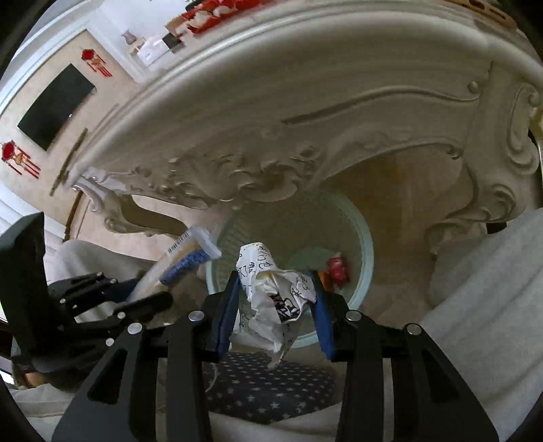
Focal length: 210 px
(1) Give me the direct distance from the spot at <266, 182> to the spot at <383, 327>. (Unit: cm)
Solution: 19.5
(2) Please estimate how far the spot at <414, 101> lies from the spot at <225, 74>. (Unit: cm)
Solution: 14.4
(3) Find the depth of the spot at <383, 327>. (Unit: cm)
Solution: 6.7
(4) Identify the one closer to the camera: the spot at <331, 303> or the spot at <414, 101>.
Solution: spot at <331, 303>
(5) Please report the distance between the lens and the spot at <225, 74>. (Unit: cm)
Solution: 8.7
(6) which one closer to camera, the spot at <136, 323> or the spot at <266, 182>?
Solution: spot at <136, 323>
